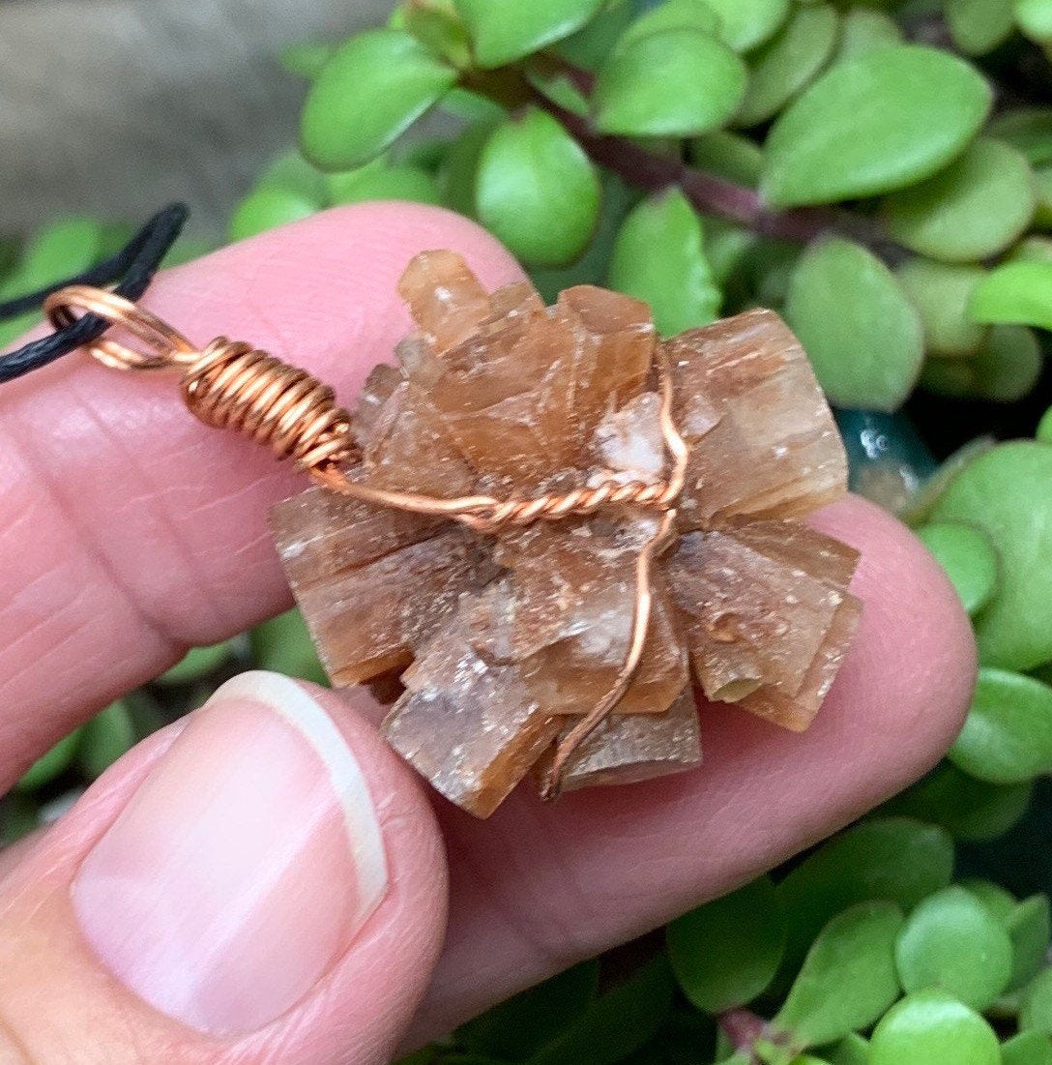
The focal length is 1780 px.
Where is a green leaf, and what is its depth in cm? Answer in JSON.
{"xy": [874, 126], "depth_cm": 10.0}
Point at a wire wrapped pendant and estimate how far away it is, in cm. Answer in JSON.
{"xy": [546, 526], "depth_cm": 8.8}
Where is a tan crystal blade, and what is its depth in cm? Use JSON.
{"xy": [752, 423], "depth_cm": 8.9}
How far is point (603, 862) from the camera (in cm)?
9.9
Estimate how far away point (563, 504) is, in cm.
8.6
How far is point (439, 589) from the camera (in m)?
0.090
